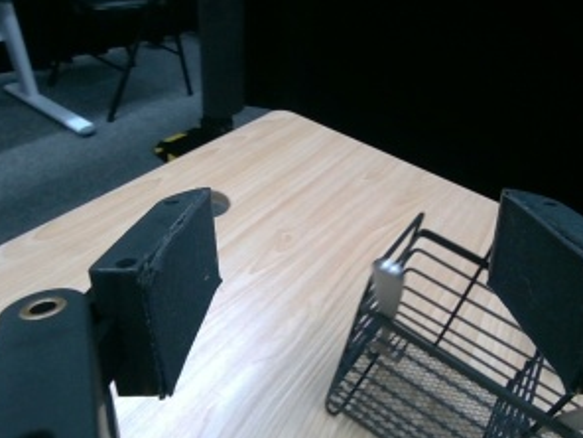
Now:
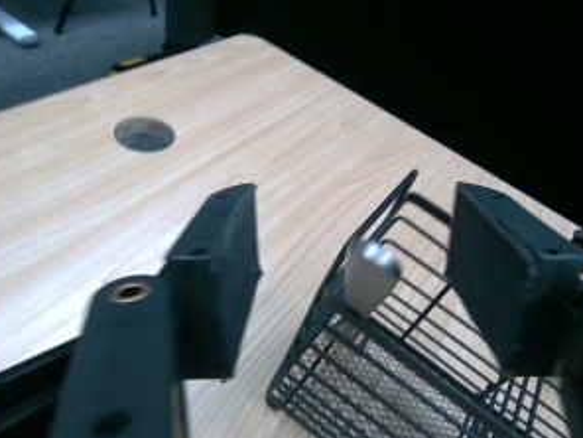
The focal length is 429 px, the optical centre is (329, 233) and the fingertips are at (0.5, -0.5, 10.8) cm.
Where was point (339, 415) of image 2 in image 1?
[391, 409]
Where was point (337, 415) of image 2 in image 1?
[389, 410]
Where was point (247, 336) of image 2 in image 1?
[305, 358]
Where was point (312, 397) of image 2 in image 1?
[367, 397]
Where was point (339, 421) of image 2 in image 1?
[392, 415]
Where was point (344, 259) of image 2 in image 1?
[374, 279]
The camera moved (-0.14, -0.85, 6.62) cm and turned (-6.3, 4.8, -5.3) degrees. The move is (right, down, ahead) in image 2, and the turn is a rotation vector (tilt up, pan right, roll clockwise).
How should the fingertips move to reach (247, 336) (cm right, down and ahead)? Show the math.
Same point in image 1: (305, 358)
Lens distortion: small
With the camera's turn undone = (305, 358) rotated by (6.3, -4.8, 5.3) degrees = (261, 305)
Parallax in y = 305 - 336 = -31 px
Pixels from centre = 305 - 233 = 72 px
Depth = (focal length × move down - pixels from centre × move ahead) / parallax = (429 × (-0.85) - 72 × 6.62) / (-31) = (-364.65 - 476.64) / (-31) = -841.29 / (-31) = 27.1 cm
Right of the camera = (x - centre x) × depth / focal length = (247 - 329) × 27.1 / 429 = -5.2 cm
Down from the camera = (y - centre y) × depth / focal length = (336 - 233) × 27.1 / 429 = 6.5 cm
From the fingertips = (right, down, depth) - fingertips = (-5.2, 6.5, 27.1) - (0.5, -0.5, 10.8) = (-5.7, 7.0, 16.3) cm
Would the fingertips close on that exact spot? no
